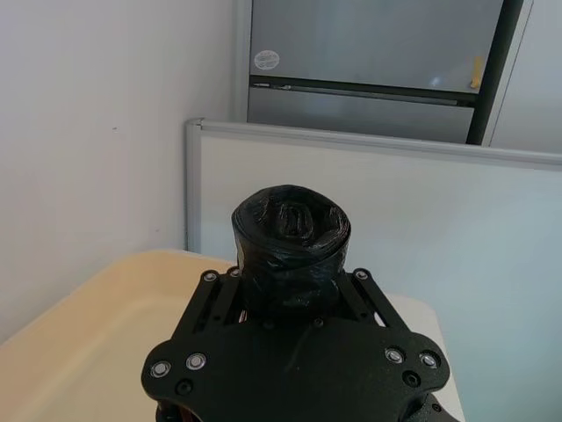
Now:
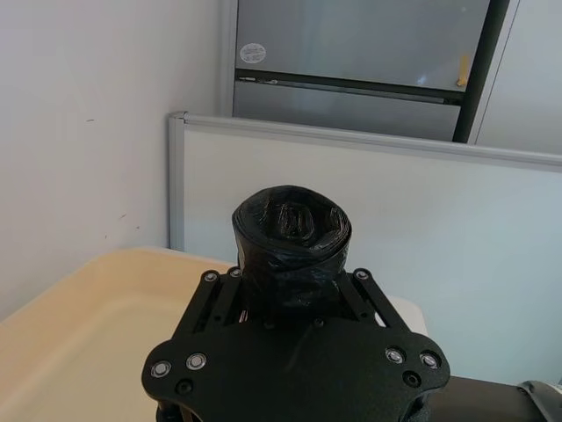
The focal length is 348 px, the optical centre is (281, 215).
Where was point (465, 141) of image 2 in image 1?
[479, 143]
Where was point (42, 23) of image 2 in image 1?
[71, 40]
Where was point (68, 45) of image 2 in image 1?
[93, 59]
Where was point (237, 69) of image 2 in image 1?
[251, 76]
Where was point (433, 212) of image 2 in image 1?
[446, 214]
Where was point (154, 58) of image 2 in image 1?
[172, 68]
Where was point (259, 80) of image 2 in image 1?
[273, 86]
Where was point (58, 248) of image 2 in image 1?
[83, 249]
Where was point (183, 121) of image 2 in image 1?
[200, 128]
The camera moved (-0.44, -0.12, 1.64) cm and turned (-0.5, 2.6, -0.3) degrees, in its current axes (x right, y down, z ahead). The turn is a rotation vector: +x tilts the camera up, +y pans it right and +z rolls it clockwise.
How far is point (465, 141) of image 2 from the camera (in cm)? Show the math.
Match in image 1: (479, 143)
Lens distortion: small
Without the rotation = (479, 143) rotated by (0.5, -2.6, 0.3) degrees = (459, 143)
Disparity in x = 459 - 465 = -6 px, too small to triangulate
Estimated depth ≈ 87.3 cm
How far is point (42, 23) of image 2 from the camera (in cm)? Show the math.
Match in image 1: (71, 40)
Lens distortion: small
Without the rotation = (71, 40) rotated by (0.5, -2.6, 0.3) degrees = (49, 30)
Disparity in x = 49 - 42 = 7 px, too small to triangulate
Estimated depth ≈ 38.4 cm
